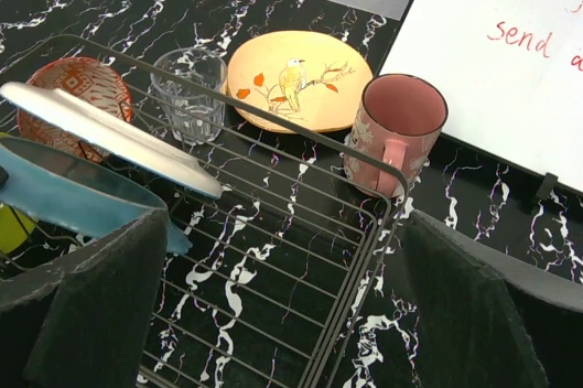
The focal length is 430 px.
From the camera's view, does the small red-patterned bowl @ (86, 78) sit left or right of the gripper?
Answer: left
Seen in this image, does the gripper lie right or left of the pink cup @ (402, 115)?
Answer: left
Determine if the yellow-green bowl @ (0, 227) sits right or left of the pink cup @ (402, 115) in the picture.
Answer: left
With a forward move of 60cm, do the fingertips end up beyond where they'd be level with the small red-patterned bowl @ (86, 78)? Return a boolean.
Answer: true
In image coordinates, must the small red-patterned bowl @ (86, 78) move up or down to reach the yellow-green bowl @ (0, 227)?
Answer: down
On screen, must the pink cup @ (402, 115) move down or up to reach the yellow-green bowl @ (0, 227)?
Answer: down
